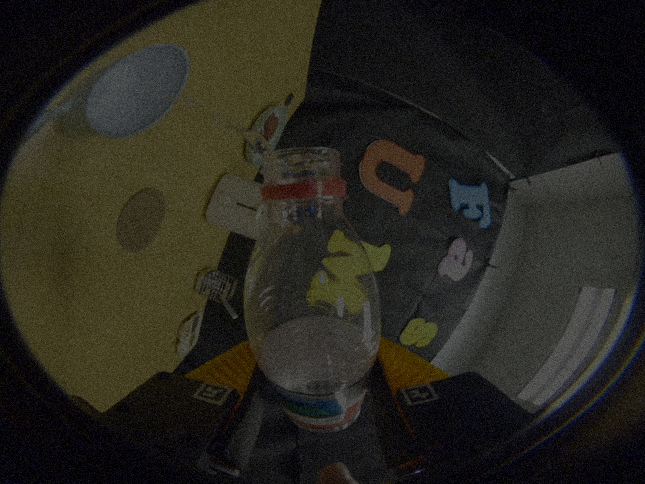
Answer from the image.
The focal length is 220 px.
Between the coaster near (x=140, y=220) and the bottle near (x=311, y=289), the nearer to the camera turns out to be the bottle.
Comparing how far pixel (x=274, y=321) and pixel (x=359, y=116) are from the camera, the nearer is pixel (x=274, y=321).
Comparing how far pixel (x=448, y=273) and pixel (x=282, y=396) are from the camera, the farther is pixel (x=448, y=273).
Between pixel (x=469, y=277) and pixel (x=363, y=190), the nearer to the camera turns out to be pixel (x=363, y=190).
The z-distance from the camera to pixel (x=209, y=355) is 77.2 cm.
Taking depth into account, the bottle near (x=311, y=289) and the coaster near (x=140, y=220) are 33.0 cm apart.
